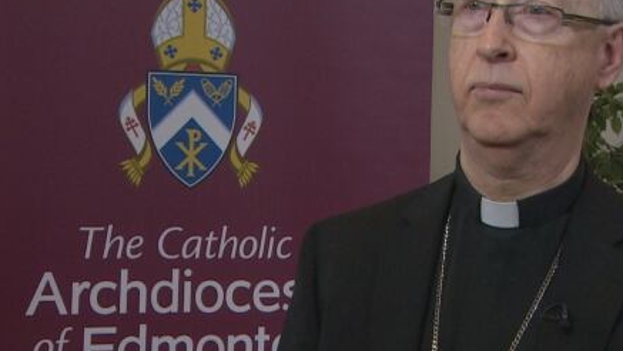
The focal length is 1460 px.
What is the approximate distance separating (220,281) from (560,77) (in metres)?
1.39

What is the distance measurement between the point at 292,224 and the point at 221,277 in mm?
191

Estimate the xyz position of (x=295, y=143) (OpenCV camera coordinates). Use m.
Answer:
(-0.03, -0.07, 2.98)

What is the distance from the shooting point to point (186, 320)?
2.87m

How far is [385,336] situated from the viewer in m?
1.69

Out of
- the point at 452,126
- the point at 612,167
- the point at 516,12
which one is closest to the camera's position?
the point at 516,12

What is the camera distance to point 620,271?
1.65 m

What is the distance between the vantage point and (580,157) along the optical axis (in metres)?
1.75

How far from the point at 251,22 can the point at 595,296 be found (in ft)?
4.71

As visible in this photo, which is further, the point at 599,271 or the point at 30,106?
the point at 30,106

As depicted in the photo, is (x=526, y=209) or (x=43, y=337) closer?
(x=526, y=209)

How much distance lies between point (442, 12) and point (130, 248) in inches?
50.1

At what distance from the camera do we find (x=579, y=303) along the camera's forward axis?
5.42 ft

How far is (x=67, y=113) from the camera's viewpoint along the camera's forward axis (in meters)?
2.78

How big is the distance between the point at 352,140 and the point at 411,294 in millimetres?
1335

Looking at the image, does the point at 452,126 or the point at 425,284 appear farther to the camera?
the point at 452,126

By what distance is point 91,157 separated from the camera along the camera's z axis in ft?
9.18

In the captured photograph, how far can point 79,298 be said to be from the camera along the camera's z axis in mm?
2780

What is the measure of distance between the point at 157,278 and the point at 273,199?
0.29m

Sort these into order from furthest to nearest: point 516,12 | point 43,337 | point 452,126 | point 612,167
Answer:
point 452,126 → point 612,167 → point 43,337 → point 516,12

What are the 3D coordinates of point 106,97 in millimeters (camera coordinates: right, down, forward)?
(-391, -148, 2809)

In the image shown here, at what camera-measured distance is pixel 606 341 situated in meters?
1.60

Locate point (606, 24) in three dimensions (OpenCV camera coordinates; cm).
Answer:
(34, -17, 166)
